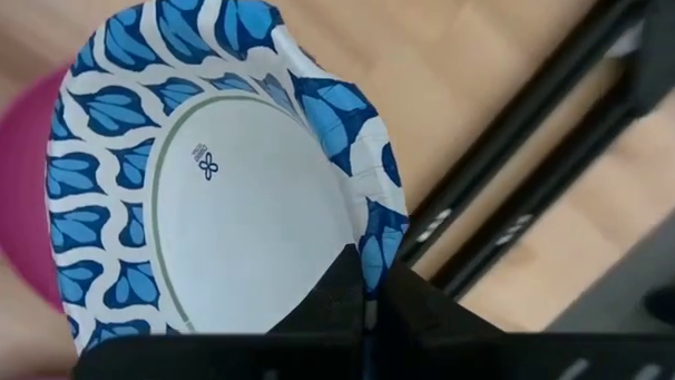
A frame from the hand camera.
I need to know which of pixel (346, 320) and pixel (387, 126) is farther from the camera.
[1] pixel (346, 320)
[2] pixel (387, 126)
2
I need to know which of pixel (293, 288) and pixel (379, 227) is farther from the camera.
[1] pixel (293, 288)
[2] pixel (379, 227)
1
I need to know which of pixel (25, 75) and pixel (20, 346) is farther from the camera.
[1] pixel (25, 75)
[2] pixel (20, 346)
2
